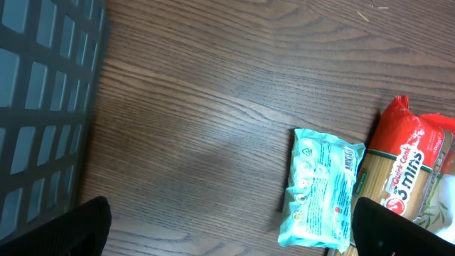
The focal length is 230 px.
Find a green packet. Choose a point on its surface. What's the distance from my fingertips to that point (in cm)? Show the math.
Where the fingertips would meet: at (226, 210), depth ≈ 9.5 cm
Green packet: at (325, 157), depth ≈ 25.1 cm
Forward = object depth − fingertip depth = 25.1 − 9.5 = 15.6 cm
Right of the fingertips ≈ 10.7 cm
Down from the fingertips ≈ -0.2 cm
Straight-line distance = √(forward² + right² + down²) = √(15.6² + 10.7² + (-0.2)²) = 18.9 cm
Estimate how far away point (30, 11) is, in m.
0.116
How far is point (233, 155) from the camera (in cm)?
26.4
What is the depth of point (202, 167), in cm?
26.1
